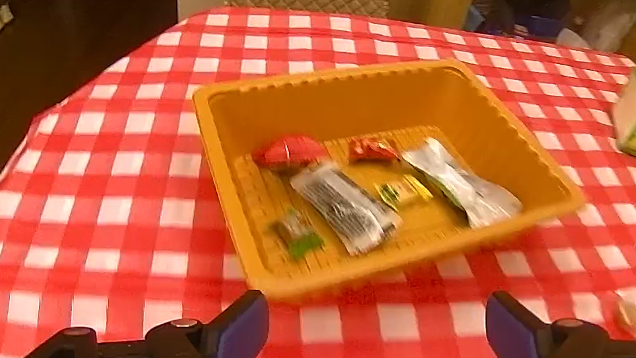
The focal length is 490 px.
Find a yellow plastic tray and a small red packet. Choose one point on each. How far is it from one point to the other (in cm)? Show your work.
Yellow plastic tray: pixel (404, 102), depth ~ 48.3 cm
Small red packet: pixel (363, 147), depth ~ 45.0 cm
Difference across the image ~ 6.1 cm
Depth difference = 48.3 - 45.0 = 3.3 cm
Distance = sqrt(difference across the image**2 + depth difference**2) = sqrt(6.1**2 + 3.3**2) = 6.9 cm
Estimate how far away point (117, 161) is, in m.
0.400
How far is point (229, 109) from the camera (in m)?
0.404
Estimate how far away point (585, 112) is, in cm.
60.1
